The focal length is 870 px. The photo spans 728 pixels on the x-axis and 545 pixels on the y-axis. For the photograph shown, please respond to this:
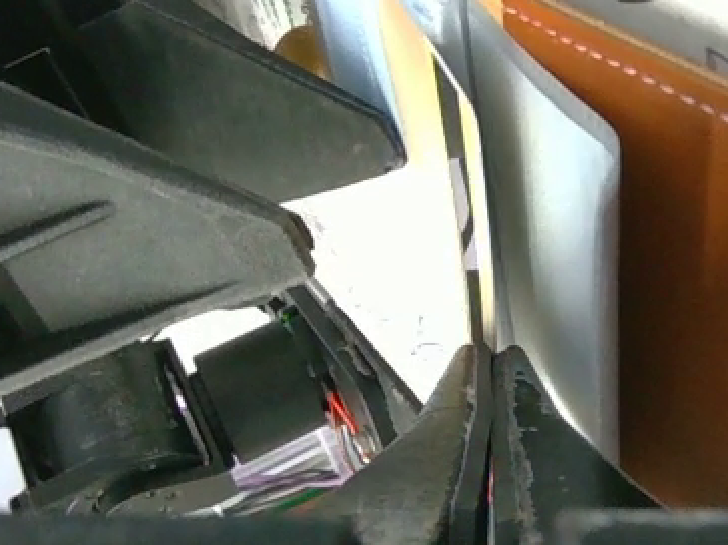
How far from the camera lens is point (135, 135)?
21.0 cm

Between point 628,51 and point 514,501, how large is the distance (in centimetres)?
5.1

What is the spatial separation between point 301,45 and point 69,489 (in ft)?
0.881

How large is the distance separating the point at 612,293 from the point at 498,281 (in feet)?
0.131

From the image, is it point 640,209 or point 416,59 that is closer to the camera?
point 640,209

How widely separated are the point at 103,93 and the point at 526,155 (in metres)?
0.119

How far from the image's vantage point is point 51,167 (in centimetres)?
15.8

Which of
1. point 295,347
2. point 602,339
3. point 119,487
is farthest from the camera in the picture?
point 295,347

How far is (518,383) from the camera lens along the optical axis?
118 millimetres

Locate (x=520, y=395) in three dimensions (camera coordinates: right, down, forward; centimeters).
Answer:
(2.1, 1.6, 11.3)

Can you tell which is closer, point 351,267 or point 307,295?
point 351,267

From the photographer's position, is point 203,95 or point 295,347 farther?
point 295,347

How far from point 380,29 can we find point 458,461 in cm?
9.6

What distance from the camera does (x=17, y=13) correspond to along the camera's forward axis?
0.682ft

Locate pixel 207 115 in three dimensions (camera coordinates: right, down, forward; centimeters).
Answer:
(-3.3, -3.5, 19.8)

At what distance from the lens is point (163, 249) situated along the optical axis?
0.159 meters

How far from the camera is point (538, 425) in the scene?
0.330 feet

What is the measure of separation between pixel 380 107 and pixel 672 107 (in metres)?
0.098

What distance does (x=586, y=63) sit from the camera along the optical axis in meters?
0.103

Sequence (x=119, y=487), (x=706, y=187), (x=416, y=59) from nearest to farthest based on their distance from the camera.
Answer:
(x=706, y=187) → (x=416, y=59) → (x=119, y=487)

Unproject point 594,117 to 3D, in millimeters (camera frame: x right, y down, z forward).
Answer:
(28, -19, 103)

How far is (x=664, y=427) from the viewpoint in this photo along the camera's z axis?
0.390 feet

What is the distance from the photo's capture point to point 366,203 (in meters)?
0.256
